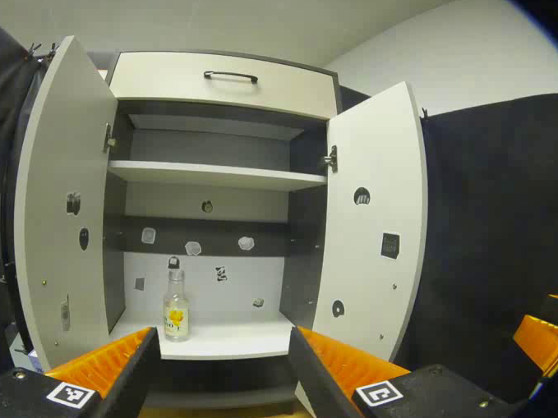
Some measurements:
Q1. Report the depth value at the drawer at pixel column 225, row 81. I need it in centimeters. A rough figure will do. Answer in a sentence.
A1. Measured from the camera, the drawer at pixel column 225, row 81 is 48 centimeters away.

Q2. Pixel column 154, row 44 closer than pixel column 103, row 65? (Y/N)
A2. N

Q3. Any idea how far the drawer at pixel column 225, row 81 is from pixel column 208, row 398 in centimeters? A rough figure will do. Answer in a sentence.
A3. A straight line from the drawer at pixel column 225, row 81 to pixel column 208, row 398 would be 86 centimeters long.

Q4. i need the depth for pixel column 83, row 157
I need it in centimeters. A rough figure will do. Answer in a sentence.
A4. Pixel column 83, row 157 sits 30 centimeters from the camera.

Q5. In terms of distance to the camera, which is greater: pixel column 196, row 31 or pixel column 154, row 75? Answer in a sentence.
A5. Of the two, pixel column 196, row 31 and pixel column 154, row 75, the farther is pixel column 196, row 31.

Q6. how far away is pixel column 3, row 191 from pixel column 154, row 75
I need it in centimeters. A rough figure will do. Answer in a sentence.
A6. Pixel column 154, row 75 and pixel column 3, row 191 are 62 centimeters apart.

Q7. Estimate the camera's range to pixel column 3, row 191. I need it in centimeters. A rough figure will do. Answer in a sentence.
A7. The z-distance from the camera to pixel column 3, row 191 is 45 centimeters.

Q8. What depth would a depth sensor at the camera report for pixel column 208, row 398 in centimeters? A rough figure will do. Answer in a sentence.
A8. In camera coordinates, pixel column 208, row 398 has a depth of 49 centimeters.

